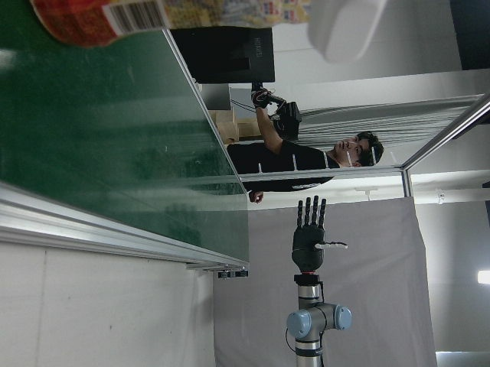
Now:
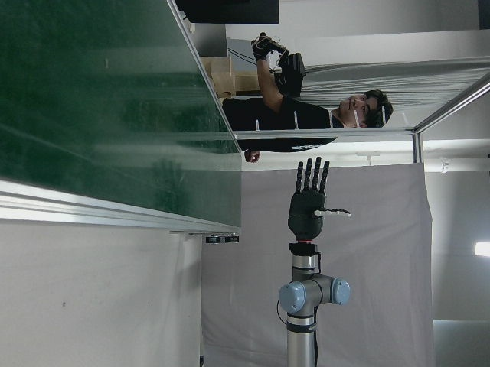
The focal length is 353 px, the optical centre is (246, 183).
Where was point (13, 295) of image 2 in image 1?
[79, 317]
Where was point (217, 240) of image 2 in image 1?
[228, 275]
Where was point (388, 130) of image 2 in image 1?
[379, 168]
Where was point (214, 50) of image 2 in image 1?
[219, 103]
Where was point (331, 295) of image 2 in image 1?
[335, 321]
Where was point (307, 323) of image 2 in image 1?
[314, 347]
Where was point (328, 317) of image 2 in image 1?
[333, 344]
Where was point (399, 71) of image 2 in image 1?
[388, 112]
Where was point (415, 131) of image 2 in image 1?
[403, 168]
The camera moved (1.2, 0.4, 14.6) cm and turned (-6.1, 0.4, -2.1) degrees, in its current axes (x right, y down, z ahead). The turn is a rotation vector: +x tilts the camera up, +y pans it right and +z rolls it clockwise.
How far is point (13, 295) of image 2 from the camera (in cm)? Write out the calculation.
Same point in image 1: (79, 317)
Lens distortion: small
With the camera's turn undone = (79, 317) rotated by (6.1, -0.4, 2.1) degrees = (78, 270)
Parallax in x = 78 − 13 = 65 px
Pixels from centre = 78 − 246 = -168 px
Depth = (focal length × move right − pixels from centre × move ahead) / parallax = (353 × 1.2 − (-168) × 14.6) / 65 = (423.6 − (-2452.8)) / 65 = 2876.4 / 65 = 44.3 cm
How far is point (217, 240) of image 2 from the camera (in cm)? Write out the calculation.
Same point in image 1: (228, 275)
Lens distortion: small
With the camera's turn undone = (228, 275) rotated by (6.1, -0.4, 2.1) degrees = (223, 235)
Parallax in x = 223 − 217 = 6 px, too small to triangulate
Depth by eye ≈ 118.8 cm
